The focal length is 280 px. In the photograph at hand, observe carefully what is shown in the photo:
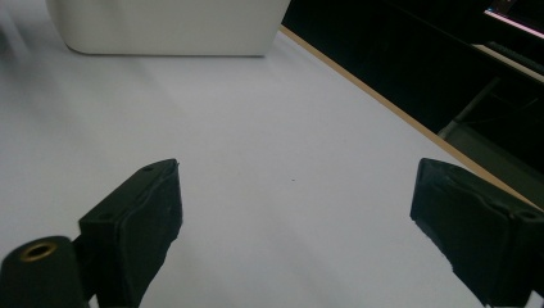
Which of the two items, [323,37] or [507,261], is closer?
[507,261]

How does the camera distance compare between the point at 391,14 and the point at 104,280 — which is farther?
the point at 391,14

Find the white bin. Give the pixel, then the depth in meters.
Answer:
[168,25], 0.303 meters

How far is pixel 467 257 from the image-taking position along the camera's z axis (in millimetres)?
73

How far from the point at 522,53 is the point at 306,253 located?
5.506 feet

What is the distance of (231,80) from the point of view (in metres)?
0.348

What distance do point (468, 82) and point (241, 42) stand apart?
1.501 m

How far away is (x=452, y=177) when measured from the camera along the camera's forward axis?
0.078m

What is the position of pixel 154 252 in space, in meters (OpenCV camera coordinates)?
(-0.031, 0.026, 0.073)

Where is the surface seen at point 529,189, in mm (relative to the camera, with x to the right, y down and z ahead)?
(1282, 177, 1378)

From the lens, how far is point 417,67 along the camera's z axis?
1.496 metres

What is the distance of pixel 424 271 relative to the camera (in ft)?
0.732

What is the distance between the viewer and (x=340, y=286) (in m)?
0.188

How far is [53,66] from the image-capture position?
25.3 cm

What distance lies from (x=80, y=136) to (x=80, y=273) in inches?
7.36

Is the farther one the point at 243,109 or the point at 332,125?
the point at 332,125

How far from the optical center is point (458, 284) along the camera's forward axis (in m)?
0.226

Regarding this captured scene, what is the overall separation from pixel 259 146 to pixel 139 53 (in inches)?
6.92
